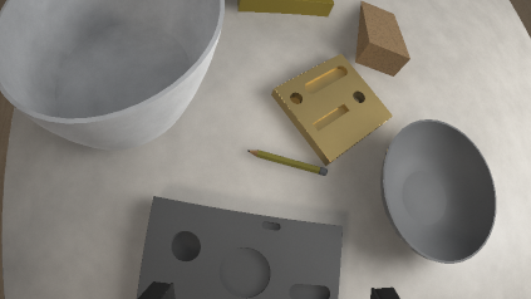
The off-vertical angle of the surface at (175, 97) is 6°.
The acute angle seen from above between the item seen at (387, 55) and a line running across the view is 77°.
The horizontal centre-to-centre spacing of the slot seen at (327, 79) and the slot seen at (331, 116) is 5.5 cm.
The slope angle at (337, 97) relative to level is 0°.
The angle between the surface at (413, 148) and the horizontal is 38°.
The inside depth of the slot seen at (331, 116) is 0.8 cm.
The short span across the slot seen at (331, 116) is 1.2 cm.
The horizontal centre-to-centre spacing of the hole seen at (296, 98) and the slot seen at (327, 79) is 5.5 cm.
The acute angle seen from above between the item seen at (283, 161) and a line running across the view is 13°.
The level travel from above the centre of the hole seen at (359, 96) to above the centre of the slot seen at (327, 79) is 4.9 cm.
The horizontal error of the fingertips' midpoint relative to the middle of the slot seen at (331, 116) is 22.8 cm.
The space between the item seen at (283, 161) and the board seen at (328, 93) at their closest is 0.5 cm.
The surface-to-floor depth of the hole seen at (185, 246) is 1.4 cm.
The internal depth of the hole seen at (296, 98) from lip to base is 1.1 cm.
